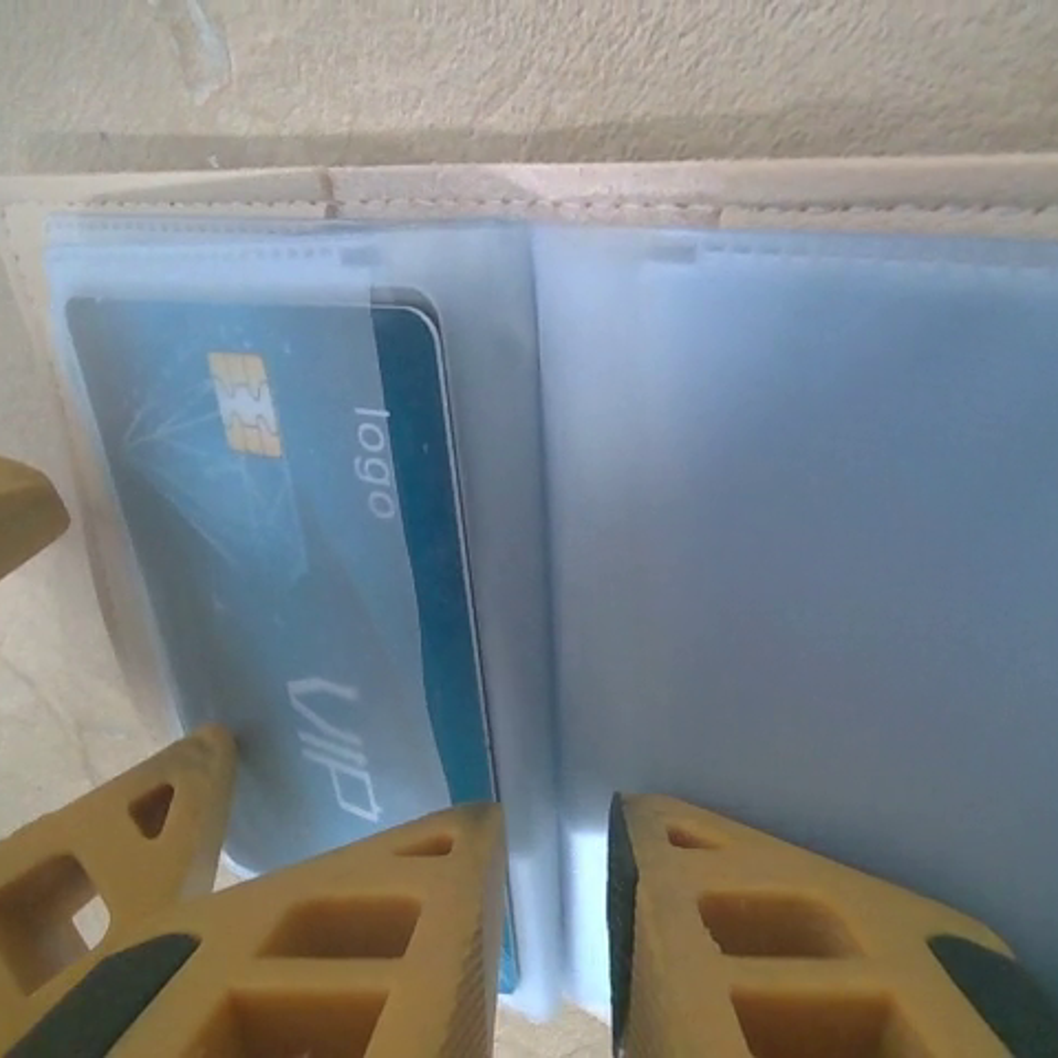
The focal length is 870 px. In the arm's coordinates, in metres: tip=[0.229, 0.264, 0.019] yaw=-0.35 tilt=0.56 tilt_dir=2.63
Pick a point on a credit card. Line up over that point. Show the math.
Credit card: pixel (331, 574)
Spot straight below the gripper: (596, 799)
Offset right in the picture ≈ -0.030 m
Offset up in the picture ≈ 0.024 m
Picture right, in the arm's axes = (cos(yaw), sin(yaw)) = (cos(-0.35), sin(-0.35)) = (0.939, -0.343)
Picture up, in the arm's axes = (-sin(yaw), cos(yaw)) = (0.343, 0.939)
Move = offset right × picture right + offset up × picture up = -0.030 × (0.939, -0.343) + 0.024 × (0.343, 0.939) = (-0.020, 0.033) m
Target = tip + move = (0.229, 0.264) + (-0.020, 0.033) = (0.209, 0.297) m
Distance to move = √((-0.020)² + 0.033²) = 0.039 m
Lined up already (within 0.02 m)? 0.039 ≥ 0.02, so no
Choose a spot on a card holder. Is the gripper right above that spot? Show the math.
Card holder: pixel (739, 186)
Spot straight below the gripper: (596, 799)
Offset right in the picture ≈ 0.012 m
Offset up in the picture ≈ 0.065 m
Picture right, in the arm's axes = (cos(yaw), sin(yaw)) = (cos(-0.35), sin(-0.35)) = (0.939, -0.343)
Picture up, in the arm's axes = (-sin(yaw), cos(yaw)) = (0.343, 0.939)
Move = offset right × picture right + offset up × picture up = 0.012 × (0.939, -0.343) + 0.065 × (0.343, 0.939) = (0.034, 0.057) m
Target = tip + move = (0.229, 0.264) + (0.034, 0.057) = (0.263, 0.321) m
Distance to move = √(0.034² + 0.057²) = 0.066 m
Lined up (within 0.02 m)? 0.066 ≥ 0.02, so no
